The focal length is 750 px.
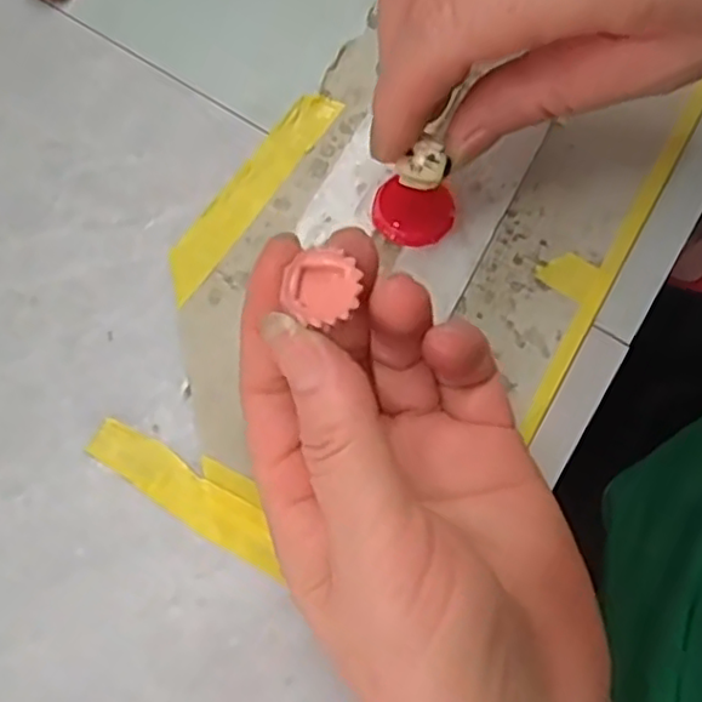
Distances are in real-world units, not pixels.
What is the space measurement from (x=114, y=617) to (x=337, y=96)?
187 millimetres

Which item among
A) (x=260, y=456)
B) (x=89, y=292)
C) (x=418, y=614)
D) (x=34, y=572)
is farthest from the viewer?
(x=89, y=292)

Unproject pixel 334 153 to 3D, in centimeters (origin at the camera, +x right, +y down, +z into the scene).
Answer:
(-0.6, -7.0, 26.1)

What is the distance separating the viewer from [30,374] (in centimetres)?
23.7

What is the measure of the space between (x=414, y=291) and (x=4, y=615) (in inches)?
6.03

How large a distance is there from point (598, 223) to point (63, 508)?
0.198 metres

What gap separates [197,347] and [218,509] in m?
0.051

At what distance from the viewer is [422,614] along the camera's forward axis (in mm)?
163

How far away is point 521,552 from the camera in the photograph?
0.191 m

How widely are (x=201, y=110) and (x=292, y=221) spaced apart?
0.180 feet

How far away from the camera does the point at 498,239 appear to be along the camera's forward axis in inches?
10.04

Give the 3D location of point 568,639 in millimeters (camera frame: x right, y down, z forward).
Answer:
(53, 70, 186)

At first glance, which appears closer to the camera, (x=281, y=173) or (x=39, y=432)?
(x=39, y=432)

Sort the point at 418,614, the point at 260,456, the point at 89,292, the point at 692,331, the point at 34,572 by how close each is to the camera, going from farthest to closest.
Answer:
the point at 692,331
the point at 89,292
the point at 34,572
the point at 260,456
the point at 418,614

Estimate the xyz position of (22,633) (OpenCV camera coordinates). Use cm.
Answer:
(-9.5, 8.2, 21.9)

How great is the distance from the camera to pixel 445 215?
24.7cm

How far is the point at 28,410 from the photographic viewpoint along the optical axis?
233mm

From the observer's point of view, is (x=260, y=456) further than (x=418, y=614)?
Yes

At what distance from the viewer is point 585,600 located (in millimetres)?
195

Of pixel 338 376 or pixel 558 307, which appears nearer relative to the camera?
pixel 338 376

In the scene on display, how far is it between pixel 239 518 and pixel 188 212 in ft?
0.338

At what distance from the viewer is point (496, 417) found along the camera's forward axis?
0.690 ft

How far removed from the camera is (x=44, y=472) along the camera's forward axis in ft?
0.750
